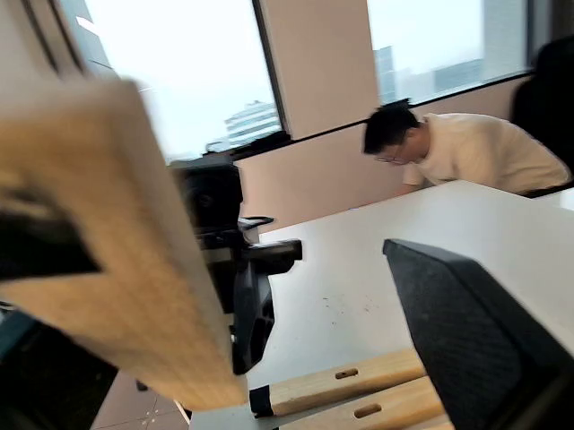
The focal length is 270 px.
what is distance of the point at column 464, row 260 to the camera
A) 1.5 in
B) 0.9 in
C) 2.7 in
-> C
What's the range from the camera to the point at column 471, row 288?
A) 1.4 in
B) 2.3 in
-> B
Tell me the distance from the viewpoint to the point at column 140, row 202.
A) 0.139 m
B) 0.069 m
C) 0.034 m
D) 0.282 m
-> C
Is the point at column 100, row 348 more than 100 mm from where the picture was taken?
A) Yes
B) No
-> B
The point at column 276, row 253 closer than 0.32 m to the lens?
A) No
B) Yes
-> B
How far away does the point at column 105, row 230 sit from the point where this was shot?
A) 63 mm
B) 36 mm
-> B
